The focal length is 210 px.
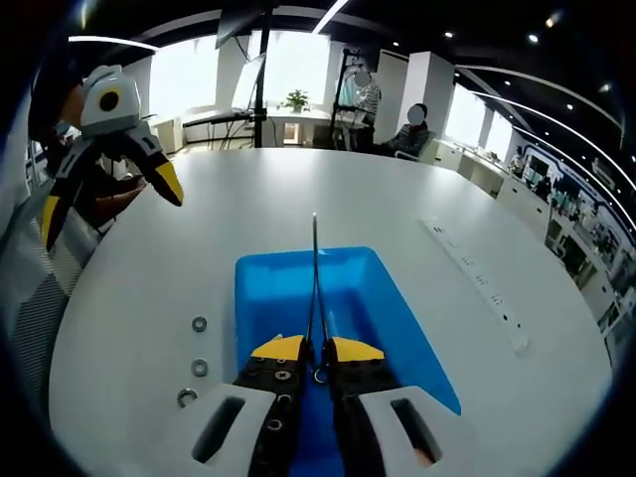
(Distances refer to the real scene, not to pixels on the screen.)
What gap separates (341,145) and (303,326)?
2.336 metres

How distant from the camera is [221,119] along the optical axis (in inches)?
24.03

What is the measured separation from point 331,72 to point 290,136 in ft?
5.207

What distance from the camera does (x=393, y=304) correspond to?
156mm

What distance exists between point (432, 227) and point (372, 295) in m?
0.242

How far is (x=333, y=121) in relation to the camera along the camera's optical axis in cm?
161.9

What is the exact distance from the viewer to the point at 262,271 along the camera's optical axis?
168 mm

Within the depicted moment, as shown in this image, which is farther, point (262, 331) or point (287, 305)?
point (287, 305)

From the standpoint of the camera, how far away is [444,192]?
530mm

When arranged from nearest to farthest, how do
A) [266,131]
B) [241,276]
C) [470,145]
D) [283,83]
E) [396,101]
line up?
1. [241,276]
2. [266,131]
3. [283,83]
4. [396,101]
5. [470,145]

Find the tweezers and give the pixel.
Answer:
[315,288]

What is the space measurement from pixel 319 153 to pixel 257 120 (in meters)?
0.385

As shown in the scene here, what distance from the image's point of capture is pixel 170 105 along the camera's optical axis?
2739 millimetres

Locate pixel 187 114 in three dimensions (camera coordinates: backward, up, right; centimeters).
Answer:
(-303.4, 259.8, -265.8)

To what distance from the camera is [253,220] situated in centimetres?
29.7

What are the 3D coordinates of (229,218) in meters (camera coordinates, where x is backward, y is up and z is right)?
(-0.294, 0.038, -0.135)

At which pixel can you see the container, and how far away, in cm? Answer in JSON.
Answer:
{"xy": [397, 329], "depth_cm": 14.6}

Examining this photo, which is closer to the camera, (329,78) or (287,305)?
(287,305)

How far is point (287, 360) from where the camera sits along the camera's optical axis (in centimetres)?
8.0
